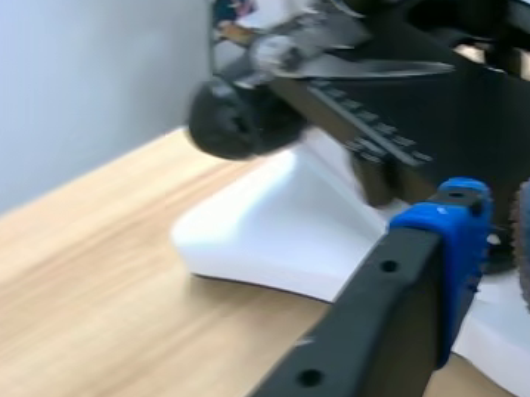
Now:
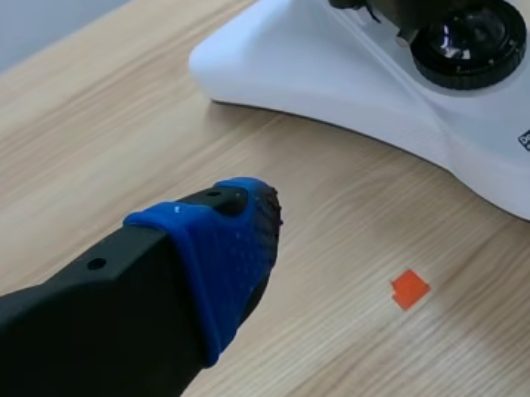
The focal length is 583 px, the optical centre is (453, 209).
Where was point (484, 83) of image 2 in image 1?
[511, 268]
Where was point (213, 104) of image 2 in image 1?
[194, 278]
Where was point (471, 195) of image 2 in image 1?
[489, 384]
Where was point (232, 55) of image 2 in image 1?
[223, 229]
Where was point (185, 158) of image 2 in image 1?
[158, 341]
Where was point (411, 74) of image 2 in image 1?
hidden
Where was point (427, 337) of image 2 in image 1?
out of view
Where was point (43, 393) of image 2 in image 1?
on the gripper
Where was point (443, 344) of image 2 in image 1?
out of view
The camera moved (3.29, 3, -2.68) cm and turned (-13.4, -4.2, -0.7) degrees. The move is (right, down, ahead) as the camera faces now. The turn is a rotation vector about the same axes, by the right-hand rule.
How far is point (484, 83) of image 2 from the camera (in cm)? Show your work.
In image 1: (511, 268)
Lens distortion: small
With the camera's turn undone = (511, 268) rotated by (13.4, 4.2, 0.7) degrees = (555, 132)
Disparity in x = 555 - 484 = 71 px
Pixels from centre = 555 - 453 = 102 px
Depth = (focal length * move right - pixels from centre * move ahead) / disparity = (583 * 3.29 - 102 * (-2.68)) / 71 = (1918.07 - (-273.36)) / 71 = 2191.43 / 71 = 30.9 cm
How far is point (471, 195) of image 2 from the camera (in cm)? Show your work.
In image 1: (489, 384)
Lens distortion: small
With the camera's turn undone = (489, 384) rotated by (13.4, 4.2, 0.7) degrees = (529, 244)
Disparity in x = 529 - 471 = 58 px
Pixels from centre = 529 - 453 = 76 px
Depth = (focal length * move right - pixels from centre * move ahead) / disparity = (583 * 3.29 - 76 * (-2.68)) / 58 = (1918.07 - (-203.68)) / 58 = 2121.75 / 58 = 36.6 cm
